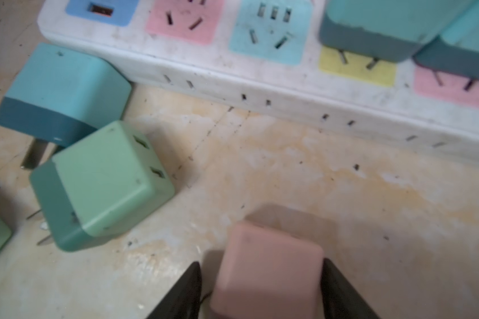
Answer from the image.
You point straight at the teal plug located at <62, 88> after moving 9 centimetres to the left and 8 centimetres up.
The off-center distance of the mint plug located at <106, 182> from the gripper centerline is 7 centimetres to the left.
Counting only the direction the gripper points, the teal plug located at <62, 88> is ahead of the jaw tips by 3 centimetres.
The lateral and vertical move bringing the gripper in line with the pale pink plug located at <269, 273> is 0 centimetres to the right and 2 centimetres up.
